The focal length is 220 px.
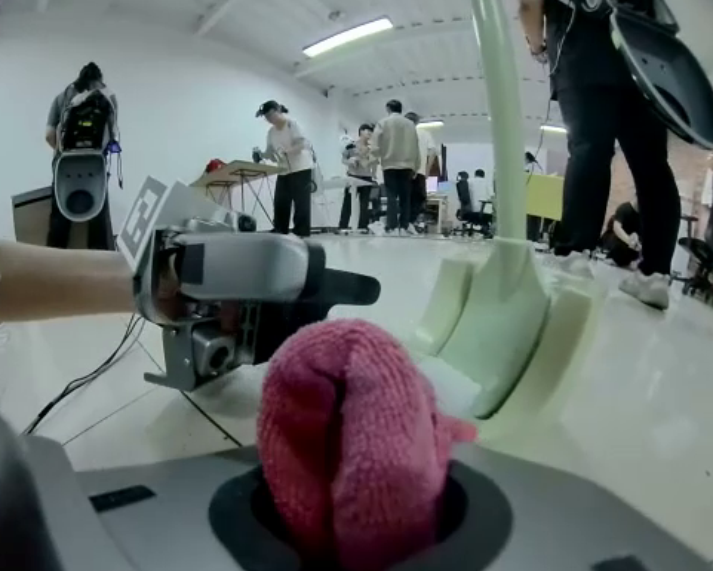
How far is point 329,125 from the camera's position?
4.07 metres

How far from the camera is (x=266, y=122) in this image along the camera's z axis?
2.91 metres

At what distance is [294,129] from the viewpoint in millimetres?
2173

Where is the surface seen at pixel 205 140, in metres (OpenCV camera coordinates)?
(-1.802, -1.802, 2.222)

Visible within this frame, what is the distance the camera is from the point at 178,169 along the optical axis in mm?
2031

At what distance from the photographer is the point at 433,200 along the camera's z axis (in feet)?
14.88

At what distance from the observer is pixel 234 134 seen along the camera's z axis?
2.54 meters

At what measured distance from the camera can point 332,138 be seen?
418.8 centimetres

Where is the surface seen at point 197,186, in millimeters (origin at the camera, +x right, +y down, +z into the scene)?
(-1781, -1171, 2183)

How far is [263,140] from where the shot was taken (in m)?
2.94

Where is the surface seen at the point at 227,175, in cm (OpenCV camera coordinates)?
(-131.2, -115.6, 205.4)

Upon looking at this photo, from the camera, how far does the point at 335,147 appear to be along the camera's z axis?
14.075 ft

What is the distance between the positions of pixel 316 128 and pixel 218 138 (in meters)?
2.04
